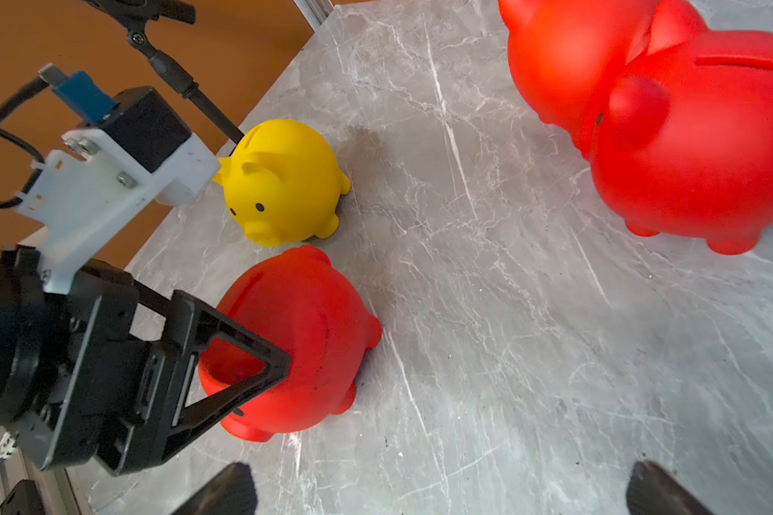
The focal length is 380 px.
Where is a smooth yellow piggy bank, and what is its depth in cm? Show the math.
Location: (284, 183)
Edge pixels: (233, 215), (334, 157)
Size in pixels = sqrt((334 - 233)**2 + (215 - 157)**2) = 116 px
Physical size ~ 10.5 cm
Depth = focal length * physical size / size in pixels = 380 * 10.5 / 116 = 34.4 cm
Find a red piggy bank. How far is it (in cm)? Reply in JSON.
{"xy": [726, 115], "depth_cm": 17.4}
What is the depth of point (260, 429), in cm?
24.0
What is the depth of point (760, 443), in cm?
18.9
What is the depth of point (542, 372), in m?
0.247
